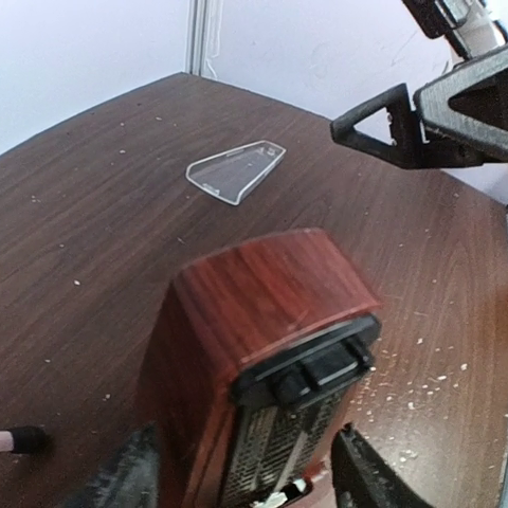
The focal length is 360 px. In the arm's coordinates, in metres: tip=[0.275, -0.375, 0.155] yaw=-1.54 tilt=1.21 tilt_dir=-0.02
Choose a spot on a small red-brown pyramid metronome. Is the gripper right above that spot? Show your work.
Small red-brown pyramid metronome: at (266, 328)
Where the gripper would land: (245, 446)
Gap right in the image ≈ -0.003 m
Gap up in the image ≈ 0.005 m
Image right, in the arm's axes = (cos(yaw), sin(yaw)) = (cos(-1.54), sin(-1.54)) = (0.031, -1.000)
Image up, in the arm's axes = (-sin(yaw), cos(yaw)) = (1.000, 0.031)
Move = gap right * image right + gap up * image up = -0.003 * (0.031, -1.000) + 0.005 * (1.000, 0.031) = (0.005, 0.003) m
Target = tip + move = (0.275, -0.375) + (0.005, 0.003) = (0.280, -0.372) m
Distance to move = sqrt(0.005^2 + 0.003^2) = 0.006 m
Lined up (within 0.02 m)? 0.006 < 0.02, so yes
